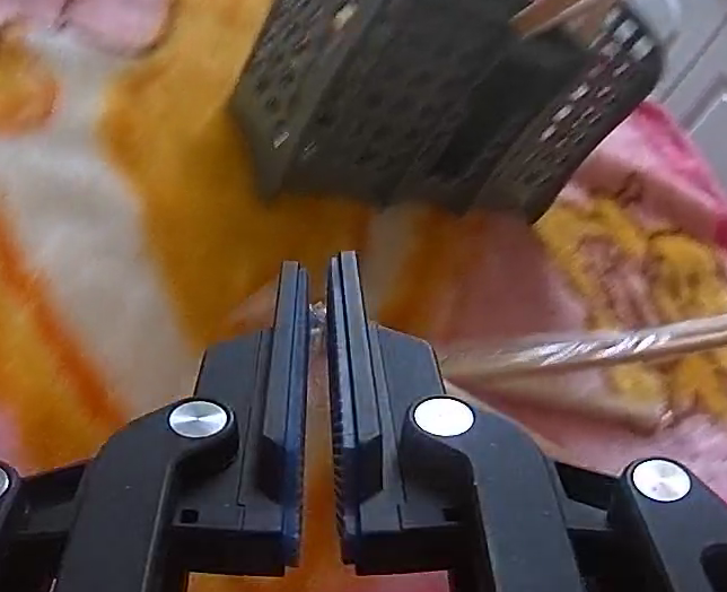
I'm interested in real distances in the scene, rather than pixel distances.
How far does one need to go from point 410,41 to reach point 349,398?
0.583 ft

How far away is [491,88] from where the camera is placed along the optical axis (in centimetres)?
27.8

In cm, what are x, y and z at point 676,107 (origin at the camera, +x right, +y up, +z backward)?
(47.2, 25.5, -93.8)

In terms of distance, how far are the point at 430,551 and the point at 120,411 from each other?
0.452ft

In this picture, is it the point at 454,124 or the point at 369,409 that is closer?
the point at 369,409

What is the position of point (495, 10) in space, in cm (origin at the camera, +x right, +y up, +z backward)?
(5.0, 10.2, -23.6)

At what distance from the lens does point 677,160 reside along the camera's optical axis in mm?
563

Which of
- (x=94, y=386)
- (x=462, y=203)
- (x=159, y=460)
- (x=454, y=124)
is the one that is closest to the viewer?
(x=159, y=460)

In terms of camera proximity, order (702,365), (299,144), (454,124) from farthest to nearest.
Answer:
(702,365) → (454,124) → (299,144)

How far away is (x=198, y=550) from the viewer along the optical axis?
0.246 feet

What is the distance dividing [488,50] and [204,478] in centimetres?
21.9

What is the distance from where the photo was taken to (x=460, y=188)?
1.079ft

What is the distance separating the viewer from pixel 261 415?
90mm

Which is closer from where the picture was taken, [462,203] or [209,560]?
[209,560]

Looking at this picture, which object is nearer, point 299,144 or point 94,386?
point 94,386

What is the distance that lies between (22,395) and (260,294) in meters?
0.095

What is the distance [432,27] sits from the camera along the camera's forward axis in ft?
0.768

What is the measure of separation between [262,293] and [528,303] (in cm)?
13.8

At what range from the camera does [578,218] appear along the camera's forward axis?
1.328ft

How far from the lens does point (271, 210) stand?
0.901 ft

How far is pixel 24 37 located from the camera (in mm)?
255

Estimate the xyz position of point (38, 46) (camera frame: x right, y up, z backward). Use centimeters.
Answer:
(-13.8, 10.0, -25.7)

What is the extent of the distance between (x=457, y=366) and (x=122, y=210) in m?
0.138
